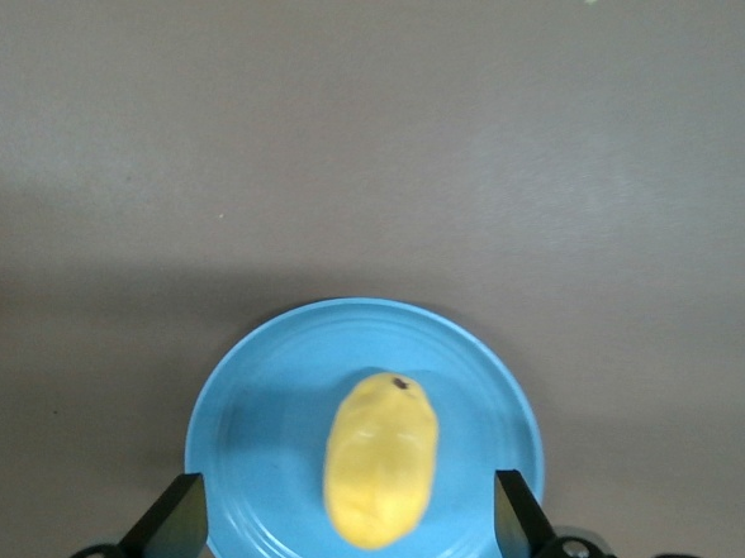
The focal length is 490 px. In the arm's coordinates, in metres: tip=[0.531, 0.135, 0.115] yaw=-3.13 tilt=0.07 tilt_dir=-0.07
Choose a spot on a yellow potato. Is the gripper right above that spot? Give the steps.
Yellow potato: at (382, 446)
Spot straight below the gripper: (368, 416)
Offset right in the image: about 0.007 m
Offset up in the image: about -0.011 m
Image right, in the arm's axes = (cos(yaw), sin(yaw)) = (cos(-3.13), sin(-3.13)) = (-1.000, -0.012)
Image up, in the arm's axes = (-sin(yaw), cos(yaw)) = (0.012, -1.000)
Move = offset right * image right + offset up * image up = 0.007 * (-1.000, -0.012) + (-0.011) * (0.012, -1.000) = (-0.007, 0.011) m
New position = tip + move = (0.531, 0.135) + (-0.007, 0.011) = (0.524, 0.146) m
Distance to move = sqrt((-0.007)^2 + 0.011^2) = 0.013 m
Lined up (within 0.02 m)? 0.013 < 0.02, so yes
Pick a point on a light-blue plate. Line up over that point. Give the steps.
Light-blue plate: at (269, 401)
Spot straight below the gripper: (368, 416)
Offset right in the image: about -0.062 m
Offset up in the image: about -0.008 m, ignoring height (the point only appears above the landing spot because of the viewpoint)
Image right, in the arm's axes = (cos(yaw), sin(yaw)) = (cos(-3.13), sin(-3.13)) = (-1.000, -0.012)
Image up, in the arm's axes = (-sin(yaw), cos(yaw)) = (0.012, -1.000)
Move = offset right * image right + offset up * image up = -0.062 * (-1.000, -0.012) + (-0.008) * (0.012, -1.000) = (0.062, 0.009) m
New position = tip + move = (0.531, 0.135) + (0.062, 0.009) = (0.593, 0.144) m
Distance to move = sqrt(0.062^2 + 0.009^2) = 0.063 m
Lined up to begin with (within 0.02 m)? 0.063 >= 0.02, so no
